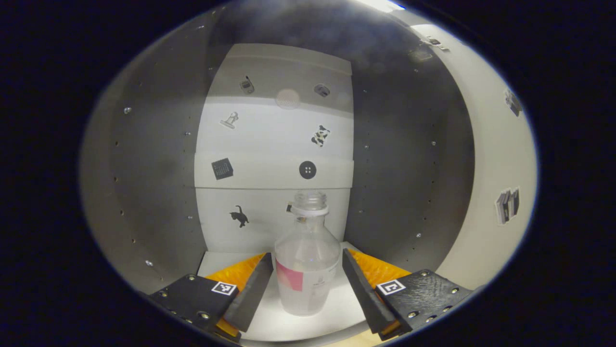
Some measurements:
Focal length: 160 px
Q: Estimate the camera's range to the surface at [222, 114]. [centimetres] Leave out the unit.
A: 26.6
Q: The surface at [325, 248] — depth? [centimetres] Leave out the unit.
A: 11.4
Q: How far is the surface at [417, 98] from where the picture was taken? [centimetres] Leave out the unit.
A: 18.4
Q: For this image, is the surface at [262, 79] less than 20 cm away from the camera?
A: no
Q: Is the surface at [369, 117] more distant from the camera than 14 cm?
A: yes
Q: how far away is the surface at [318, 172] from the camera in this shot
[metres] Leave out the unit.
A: 0.345
